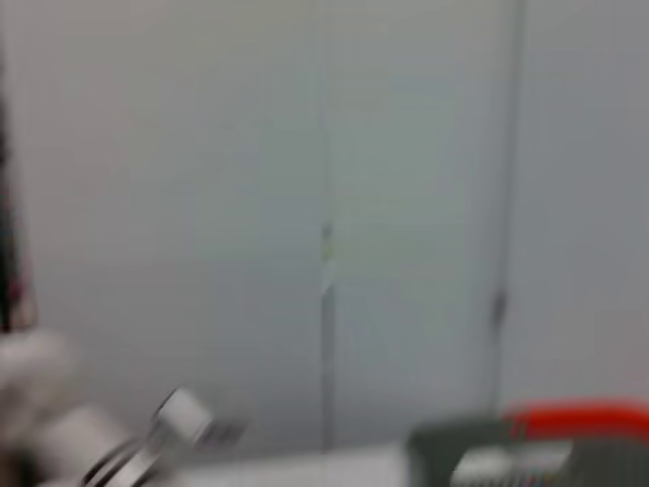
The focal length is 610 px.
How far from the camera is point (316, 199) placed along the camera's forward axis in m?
0.820

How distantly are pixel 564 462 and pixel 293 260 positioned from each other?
42.4cm

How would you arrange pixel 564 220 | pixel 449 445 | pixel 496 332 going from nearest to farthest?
pixel 449 445, pixel 564 220, pixel 496 332

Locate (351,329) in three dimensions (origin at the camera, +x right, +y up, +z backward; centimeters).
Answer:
(3.0, -11.8, -87.4)

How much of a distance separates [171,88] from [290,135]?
0.155 m

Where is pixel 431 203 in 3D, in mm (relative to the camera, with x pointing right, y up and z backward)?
(137, 58, -832)

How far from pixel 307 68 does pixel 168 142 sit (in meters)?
0.198

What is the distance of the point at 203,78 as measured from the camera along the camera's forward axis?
76.0 cm

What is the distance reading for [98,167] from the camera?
0.780 meters

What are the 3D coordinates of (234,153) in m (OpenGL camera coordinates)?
(-0.123, 0.120, -0.793)

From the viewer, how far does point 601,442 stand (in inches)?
21.57

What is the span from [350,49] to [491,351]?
454mm

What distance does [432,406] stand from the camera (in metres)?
0.908

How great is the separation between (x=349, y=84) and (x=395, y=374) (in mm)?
416

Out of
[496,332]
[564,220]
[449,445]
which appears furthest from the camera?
[496,332]

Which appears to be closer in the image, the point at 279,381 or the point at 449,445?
the point at 449,445

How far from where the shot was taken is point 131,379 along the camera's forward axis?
853mm

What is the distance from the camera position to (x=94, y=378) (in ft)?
2.778

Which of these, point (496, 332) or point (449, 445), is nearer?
point (449, 445)

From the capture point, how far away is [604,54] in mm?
645

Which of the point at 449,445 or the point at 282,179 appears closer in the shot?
the point at 449,445

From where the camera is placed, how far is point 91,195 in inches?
31.07

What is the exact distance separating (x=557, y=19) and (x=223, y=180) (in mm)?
437
